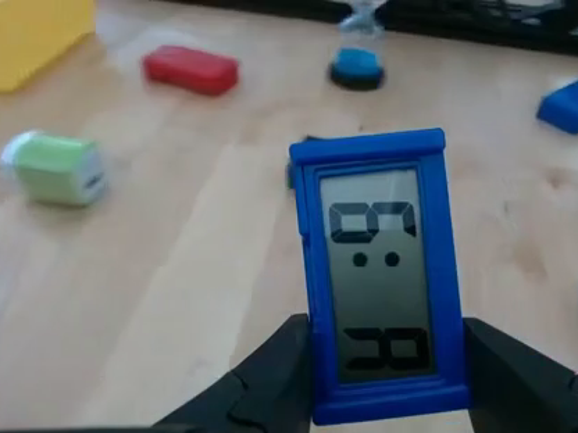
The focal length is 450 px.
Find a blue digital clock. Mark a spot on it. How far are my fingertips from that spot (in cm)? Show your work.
Where the fingertips would meet: at (385, 333), depth ≈ 11.0 cm
Blue digital clock: at (380, 271), depth ≈ 9.9 cm
Forward = object depth - fingertip depth = 9.9 - 11.0 = -1.1 cm
Right of the fingertips ≈ -0.2 cm
Down from the fingertips ≈ -1.6 cm
Total distance = sqrt(forward^2 + right^2 + down^2) = sqrt((-1.1)^2 + (-0.2)^2 + (-1.6)^2) = 2.0 cm
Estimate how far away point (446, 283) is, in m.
0.098
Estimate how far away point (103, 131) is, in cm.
28.1
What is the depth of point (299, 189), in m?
0.100
